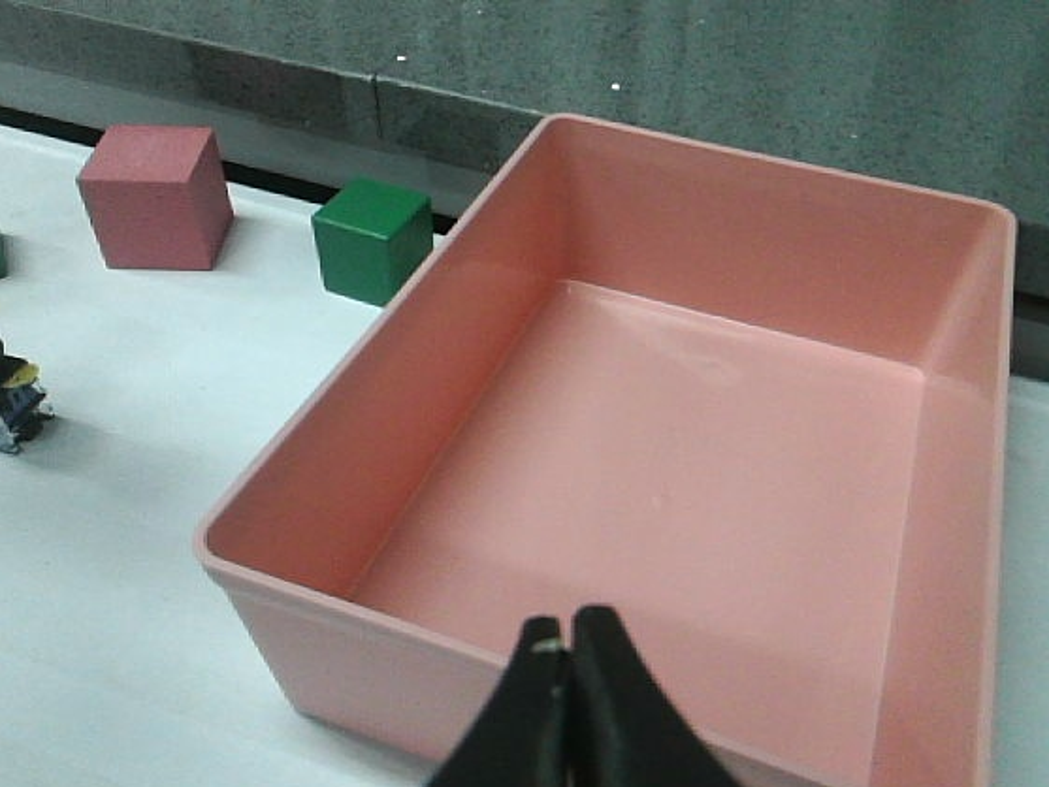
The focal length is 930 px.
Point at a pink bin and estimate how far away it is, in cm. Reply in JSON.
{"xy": [686, 386], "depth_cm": 49.5}
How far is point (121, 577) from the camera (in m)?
0.397
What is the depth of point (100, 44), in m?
0.571
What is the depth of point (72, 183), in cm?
60.6
